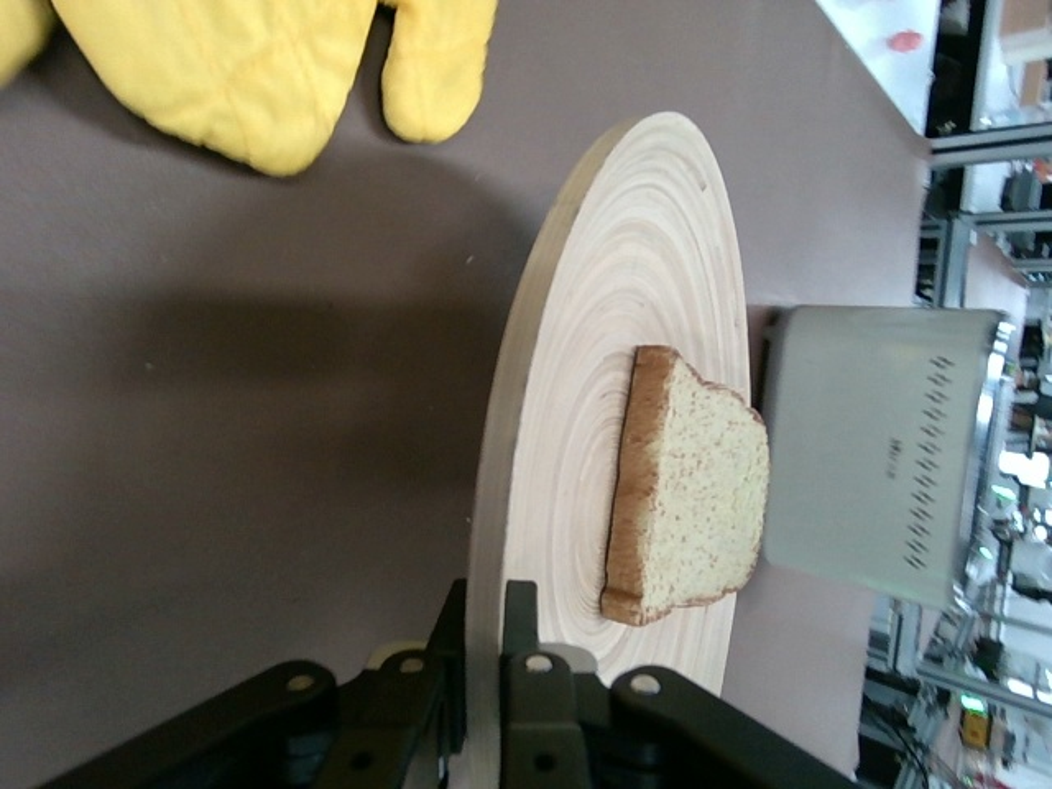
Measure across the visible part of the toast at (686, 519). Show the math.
Actual size ≈ 10.4 cm
Opposite edges: (674, 610), (705, 380)
Apparent size = √((705 − 674)² + (610 − 380)²) = 232 px
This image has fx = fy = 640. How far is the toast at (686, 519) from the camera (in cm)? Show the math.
Distance from the camera = focal length × actual size / apparent size = 640 × 10.4 / 232 = 28.7 cm
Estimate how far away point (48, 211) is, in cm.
17.1
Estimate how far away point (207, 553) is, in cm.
21.4
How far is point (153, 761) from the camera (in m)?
0.09
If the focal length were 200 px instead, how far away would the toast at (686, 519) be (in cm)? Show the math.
Distance from the camera = focal length × actual size / apparent size = 200 × 10.4 / 232 = 9.0 cm
